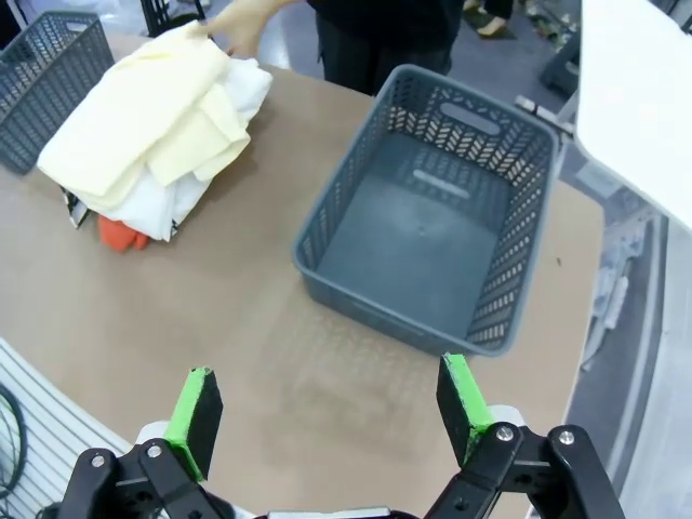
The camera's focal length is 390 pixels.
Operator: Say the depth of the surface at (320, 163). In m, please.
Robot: 0.531m
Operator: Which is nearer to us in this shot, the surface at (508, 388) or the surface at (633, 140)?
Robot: the surface at (508, 388)
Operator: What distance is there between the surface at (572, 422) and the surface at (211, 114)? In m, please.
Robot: 1.539m
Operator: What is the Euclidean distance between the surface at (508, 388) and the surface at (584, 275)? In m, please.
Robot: 0.211m
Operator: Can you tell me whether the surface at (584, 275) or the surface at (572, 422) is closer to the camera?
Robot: the surface at (584, 275)
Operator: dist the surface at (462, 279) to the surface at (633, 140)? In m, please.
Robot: 0.527m
